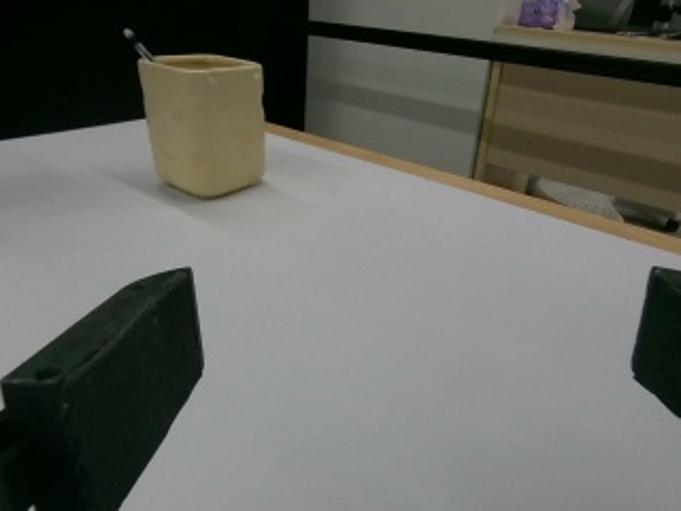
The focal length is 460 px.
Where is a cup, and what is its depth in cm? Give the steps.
Location: (205, 122)
Opposite edges: (150, 128), (263, 123)
Span in pixels = √((263 - 150)² + (128 - 123)²) = 113 px
Real span ≈ 9.5 cm
Depth = focal length × real span / span in pixels = 460 × 9.5 / 113 = 38.7 cm
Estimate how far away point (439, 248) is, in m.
0.359
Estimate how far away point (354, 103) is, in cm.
172.3
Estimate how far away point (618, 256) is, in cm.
36.6
